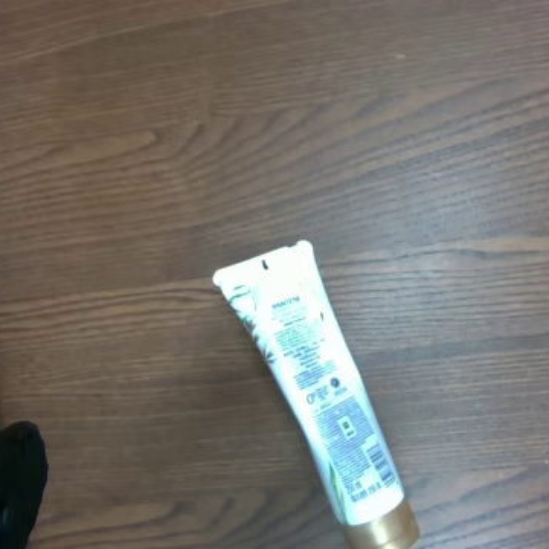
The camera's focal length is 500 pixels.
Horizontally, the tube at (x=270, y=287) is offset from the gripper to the left.
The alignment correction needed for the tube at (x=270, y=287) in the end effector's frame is 20 millimetres left and 87 millimetres down.
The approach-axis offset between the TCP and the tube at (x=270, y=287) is 236 millimetres.
